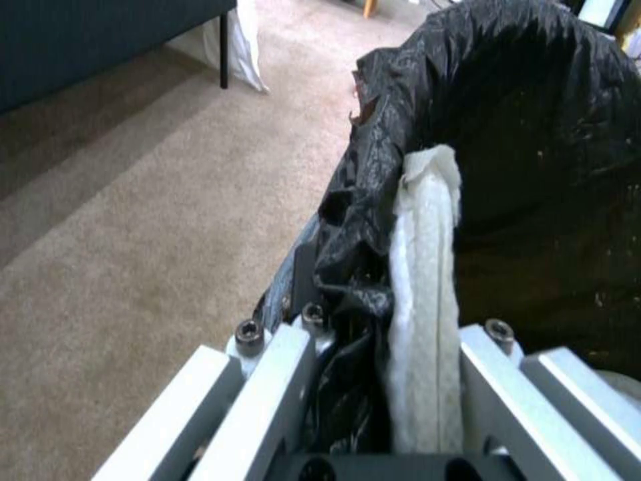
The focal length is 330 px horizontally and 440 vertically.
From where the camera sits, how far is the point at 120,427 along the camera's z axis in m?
0.423

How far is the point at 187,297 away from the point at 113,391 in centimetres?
15.2

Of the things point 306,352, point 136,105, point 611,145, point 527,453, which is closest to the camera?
point 527,453

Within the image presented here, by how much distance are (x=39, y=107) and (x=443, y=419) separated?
3.534 ft

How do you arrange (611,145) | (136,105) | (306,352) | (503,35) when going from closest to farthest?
(306,352) < (503,35) < (611,145) < (136,105)

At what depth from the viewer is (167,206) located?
693 millimetres

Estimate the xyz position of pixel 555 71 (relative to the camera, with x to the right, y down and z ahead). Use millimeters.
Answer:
(104, -56, 145)

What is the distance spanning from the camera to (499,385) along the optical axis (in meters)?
0.071

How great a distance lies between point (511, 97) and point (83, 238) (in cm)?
69.2

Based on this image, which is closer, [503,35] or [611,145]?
[503,35]

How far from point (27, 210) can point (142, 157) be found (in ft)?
0.762

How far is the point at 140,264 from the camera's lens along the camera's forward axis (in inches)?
23.06

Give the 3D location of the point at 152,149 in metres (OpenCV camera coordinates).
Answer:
(-0.414, -0.167, 0.802)

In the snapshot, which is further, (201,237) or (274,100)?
(274,100)

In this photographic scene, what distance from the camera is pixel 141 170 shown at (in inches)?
29.43

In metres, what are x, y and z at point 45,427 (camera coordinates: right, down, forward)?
(-0.345, 0.175, 0.408)

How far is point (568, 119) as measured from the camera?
155 mm

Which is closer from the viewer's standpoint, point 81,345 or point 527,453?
point 527,453

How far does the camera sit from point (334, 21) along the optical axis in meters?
1.855

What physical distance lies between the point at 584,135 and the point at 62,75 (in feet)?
2.344

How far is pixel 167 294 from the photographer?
0.558 m

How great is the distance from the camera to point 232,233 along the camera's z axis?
2.227 feet

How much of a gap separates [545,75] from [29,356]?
0.620 metres
